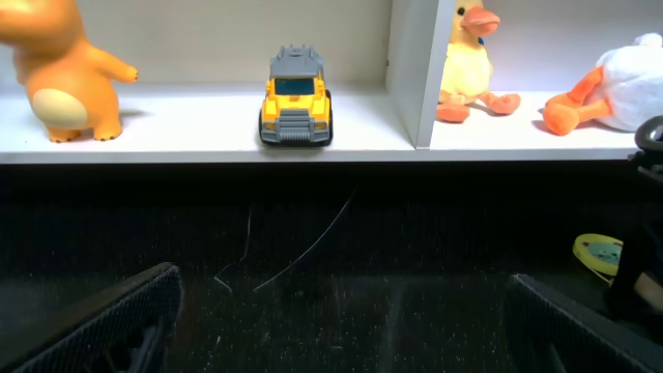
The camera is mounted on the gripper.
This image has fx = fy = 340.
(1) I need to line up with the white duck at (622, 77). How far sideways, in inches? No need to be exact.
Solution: 10 right
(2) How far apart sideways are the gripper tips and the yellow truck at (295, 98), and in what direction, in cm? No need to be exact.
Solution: 4 left
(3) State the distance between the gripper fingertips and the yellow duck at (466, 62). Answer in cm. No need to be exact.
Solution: 32
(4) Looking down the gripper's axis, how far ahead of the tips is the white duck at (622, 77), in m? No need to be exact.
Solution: 0.26
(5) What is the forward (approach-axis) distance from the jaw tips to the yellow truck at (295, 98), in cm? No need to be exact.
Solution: 21
